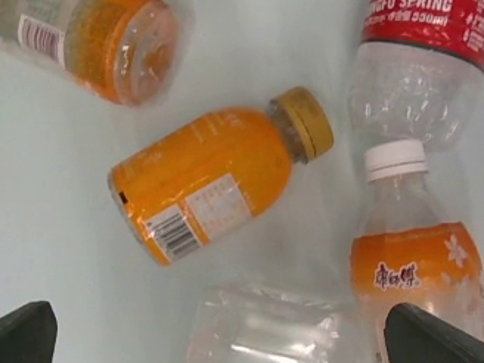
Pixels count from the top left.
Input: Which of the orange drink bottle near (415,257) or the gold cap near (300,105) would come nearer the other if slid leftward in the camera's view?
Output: the orange drink bottle
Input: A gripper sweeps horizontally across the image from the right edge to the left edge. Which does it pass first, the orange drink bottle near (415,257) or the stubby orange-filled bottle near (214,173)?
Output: the orange drink bottle
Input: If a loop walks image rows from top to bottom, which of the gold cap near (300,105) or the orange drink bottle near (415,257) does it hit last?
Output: the orange drink bottle
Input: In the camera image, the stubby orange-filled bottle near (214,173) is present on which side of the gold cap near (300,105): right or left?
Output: left
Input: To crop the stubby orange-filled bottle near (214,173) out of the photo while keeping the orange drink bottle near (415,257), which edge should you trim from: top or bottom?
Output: top
